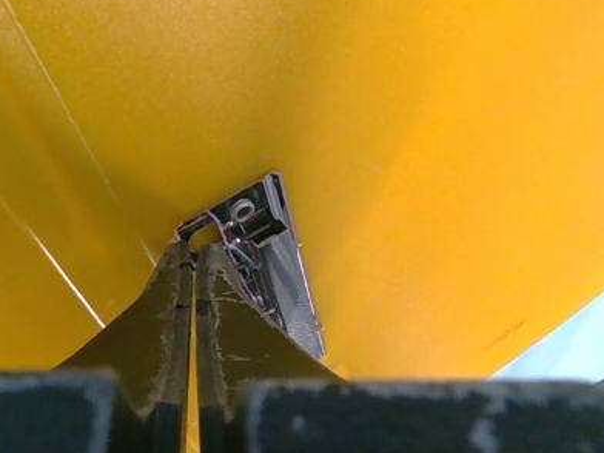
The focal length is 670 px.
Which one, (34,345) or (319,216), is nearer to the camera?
(34,345)

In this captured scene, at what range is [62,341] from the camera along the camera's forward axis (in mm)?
135

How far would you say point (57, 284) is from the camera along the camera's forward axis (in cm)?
12.8

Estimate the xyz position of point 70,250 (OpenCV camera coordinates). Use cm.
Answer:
(-4.5, 0.5, 12.6)

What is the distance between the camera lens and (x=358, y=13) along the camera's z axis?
142 mm

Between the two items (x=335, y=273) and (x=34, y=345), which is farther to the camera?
(x=335, y=273)

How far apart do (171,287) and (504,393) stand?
82 millimetres

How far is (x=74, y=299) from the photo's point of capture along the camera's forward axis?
133 mm

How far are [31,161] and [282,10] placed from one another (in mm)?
56

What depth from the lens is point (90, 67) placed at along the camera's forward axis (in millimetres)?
108

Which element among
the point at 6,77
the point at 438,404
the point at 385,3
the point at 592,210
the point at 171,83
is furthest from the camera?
the point at 592,210

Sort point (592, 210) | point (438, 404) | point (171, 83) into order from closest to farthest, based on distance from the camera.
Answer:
1. point (438, 404)
2. point (171, 83)
3. point (592, 210)

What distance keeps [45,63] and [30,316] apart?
0.169 feet

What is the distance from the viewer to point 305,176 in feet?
0.531

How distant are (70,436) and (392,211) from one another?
0.557 feet

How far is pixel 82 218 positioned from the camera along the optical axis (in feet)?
0.409

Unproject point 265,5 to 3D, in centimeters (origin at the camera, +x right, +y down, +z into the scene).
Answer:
(-0.7, -4.2, 12.4)

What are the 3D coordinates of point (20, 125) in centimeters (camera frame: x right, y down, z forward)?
(-4.7, -1.7, 10.6)

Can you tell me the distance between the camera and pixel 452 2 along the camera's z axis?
0.525 ft

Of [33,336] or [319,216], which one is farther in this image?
[319,216]

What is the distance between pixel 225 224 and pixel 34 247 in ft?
0.146

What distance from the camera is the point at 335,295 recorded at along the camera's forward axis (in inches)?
7.99

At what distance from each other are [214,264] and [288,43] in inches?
1.86
